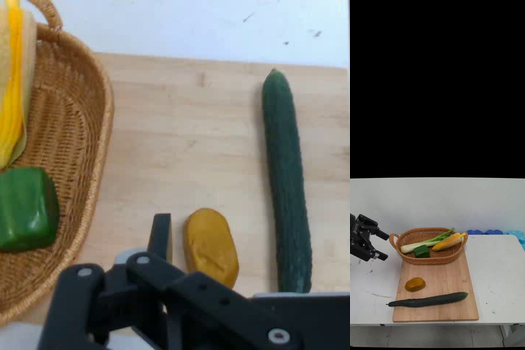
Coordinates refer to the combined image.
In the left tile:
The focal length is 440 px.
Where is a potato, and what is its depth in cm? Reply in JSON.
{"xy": [211, 247], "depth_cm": 43.0}
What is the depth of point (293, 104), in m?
0.523
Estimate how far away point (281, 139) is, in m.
0.500
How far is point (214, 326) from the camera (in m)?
0.103
